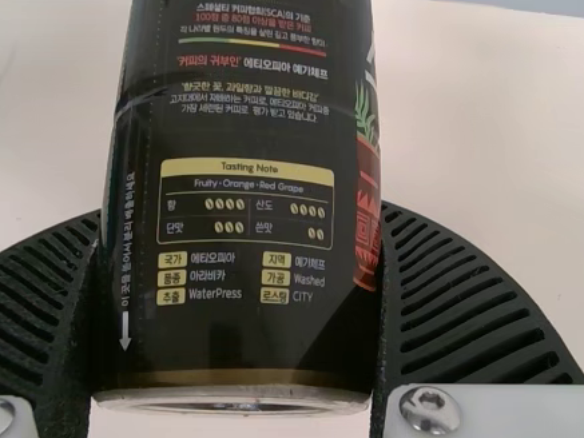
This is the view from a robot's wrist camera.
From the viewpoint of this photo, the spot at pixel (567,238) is 10in away.
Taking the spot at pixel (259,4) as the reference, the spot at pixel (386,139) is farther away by 8in.
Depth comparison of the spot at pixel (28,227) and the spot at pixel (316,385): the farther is the spot at pixel (28,227).
